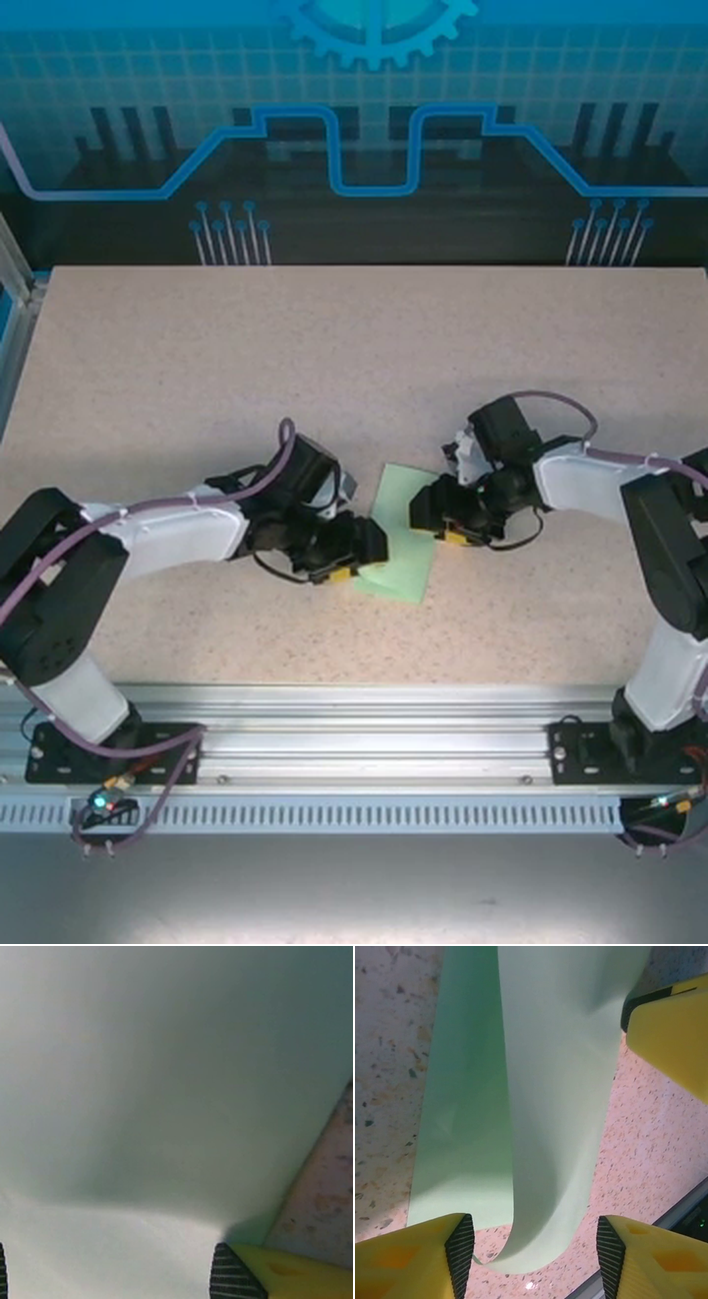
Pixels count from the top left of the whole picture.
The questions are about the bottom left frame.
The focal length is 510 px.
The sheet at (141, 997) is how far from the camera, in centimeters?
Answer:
I'd say 8.4 cm.
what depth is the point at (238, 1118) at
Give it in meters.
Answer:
Somewhere near 0.084 m.
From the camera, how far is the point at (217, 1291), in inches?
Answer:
It's about 3.9 in away.
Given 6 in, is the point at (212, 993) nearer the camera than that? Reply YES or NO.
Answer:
YES.
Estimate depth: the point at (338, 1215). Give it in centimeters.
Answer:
The point at (338, 1215) sits about 8.2 cm away.
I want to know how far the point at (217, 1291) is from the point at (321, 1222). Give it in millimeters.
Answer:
It comes to 27 mm.
